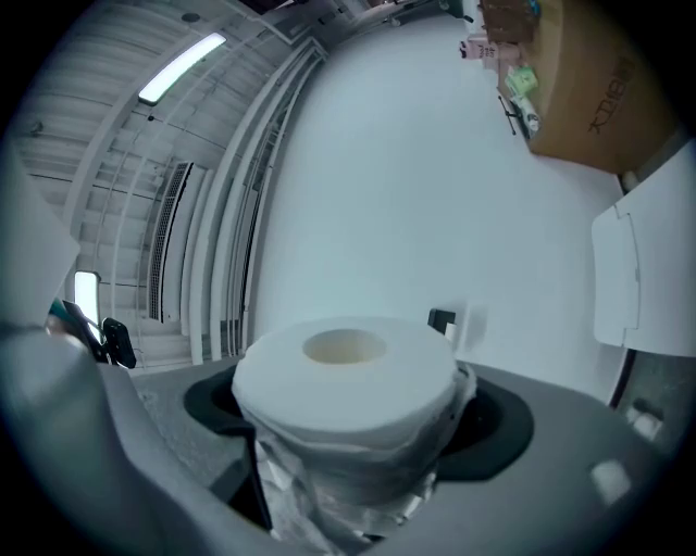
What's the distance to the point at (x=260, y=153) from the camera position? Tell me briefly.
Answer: Roughly 55.5 inches.
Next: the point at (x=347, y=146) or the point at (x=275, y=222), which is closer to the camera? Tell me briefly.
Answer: That would be the point at (x=347, y=146).
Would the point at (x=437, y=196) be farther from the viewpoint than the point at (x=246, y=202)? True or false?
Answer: false
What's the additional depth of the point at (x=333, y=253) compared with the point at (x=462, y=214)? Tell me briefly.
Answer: It's 14.6 inches farther away.
